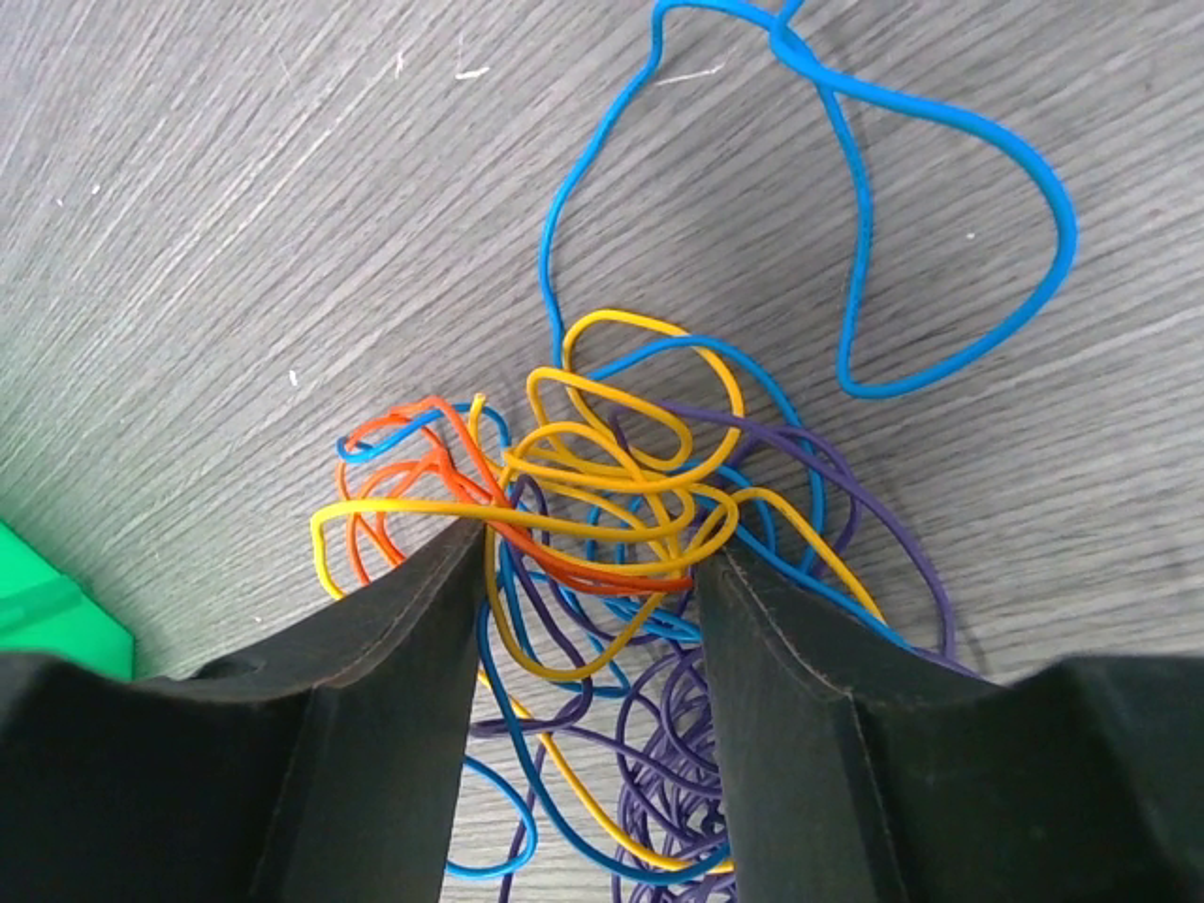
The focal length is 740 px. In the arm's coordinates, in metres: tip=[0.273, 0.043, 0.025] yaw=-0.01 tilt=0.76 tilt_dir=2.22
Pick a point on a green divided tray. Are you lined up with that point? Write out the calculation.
Green divided tray: pixel (47, 616)
Spot straight below the gripper: (607, 528)
Offset right in the image: about -0.232 m
Offset up in the image: about -0.080 m
Image right, in the arm's axes = (cos(yaw), sin(yaw)) = (cos(-0.01), sin(-0.01)) = (1.000, -0.010)
Image up, in the arm's axes = (-sin(yaw), cos(yaw)) = (0.010, 1.000)
Move = offset right * image right + offset up * image up = -0.232 * (1.000, -0.010) + (-0.080) * (0.010, 1.000) = (-0.233, -0.078) m
Goal = tip + move = (0.273, 0.043) + (-0.233, -0.078) = (0.040, -0.035) m
Distance to move = sqrt((-0.233)^2 + (-0.078)^2) = 0.246 m
Lined up (within 0.02 m)? 0.246 >= 0.02, so no
